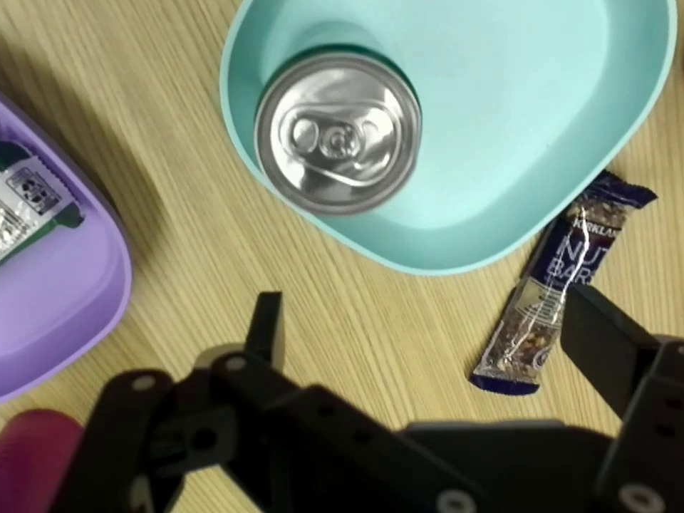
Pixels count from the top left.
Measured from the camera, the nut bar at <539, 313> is 12.5 in away.
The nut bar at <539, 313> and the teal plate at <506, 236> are 2.5 in apart.
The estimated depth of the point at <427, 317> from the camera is 13.2 in.
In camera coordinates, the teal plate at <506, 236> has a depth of 11.3 in.
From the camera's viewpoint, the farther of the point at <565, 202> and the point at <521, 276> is the point at <521, 276>.
